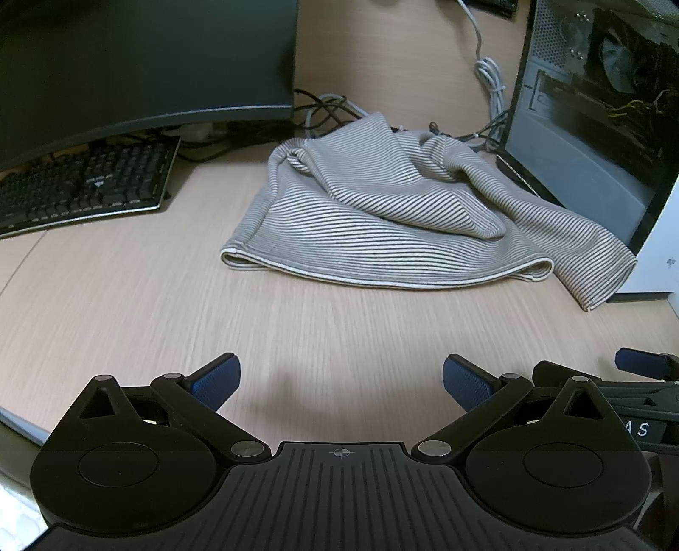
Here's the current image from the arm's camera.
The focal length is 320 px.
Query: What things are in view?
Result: Monitor, keyboard, striped cloth, computer case, cables, desk and gripper
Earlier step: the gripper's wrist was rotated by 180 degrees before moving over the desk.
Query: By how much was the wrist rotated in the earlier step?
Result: 180 degrees
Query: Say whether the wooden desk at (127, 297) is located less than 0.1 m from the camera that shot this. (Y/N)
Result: N.
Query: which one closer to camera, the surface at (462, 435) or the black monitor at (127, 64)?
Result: The surface at (462, 435).
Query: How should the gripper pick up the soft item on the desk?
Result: Pinch a raised fold of the fabric gently and lift it slowly, keeping it clear of the cables behind it.
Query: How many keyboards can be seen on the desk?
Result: There is one keyboard.
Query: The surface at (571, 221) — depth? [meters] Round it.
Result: 0.27 m.
